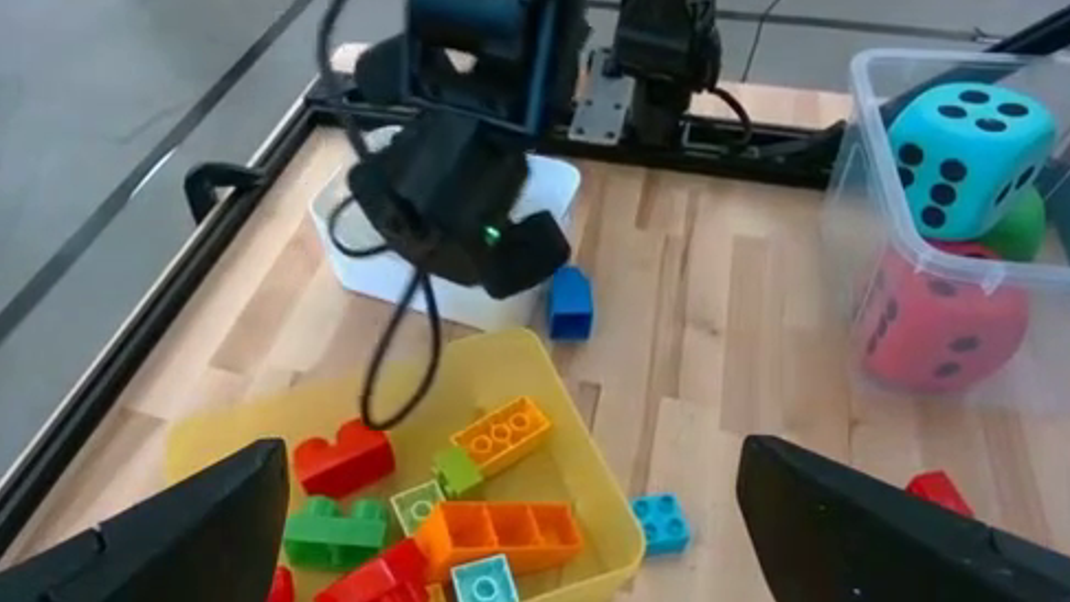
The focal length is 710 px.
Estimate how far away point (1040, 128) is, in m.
0.458
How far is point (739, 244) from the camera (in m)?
0.638
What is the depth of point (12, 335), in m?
1.862
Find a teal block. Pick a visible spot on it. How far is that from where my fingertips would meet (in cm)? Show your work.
Where the fingertips would meet: at (520, 464), depth ≈ 11.0 cm
Teal block: at (484, 585), depth ≈ 39.9 cm
Forward = object depth - fingertip depth = 39.9 - 11.0 = 28.9 cm
Right of the fingertips ≈ 0.7 cm
Down from the fingertips ≈ 11.9 cm
Straight-line distance = √(forward² + right² + down²) = √(28.9² + 0.7² + 11.9²) = 31.3 cm
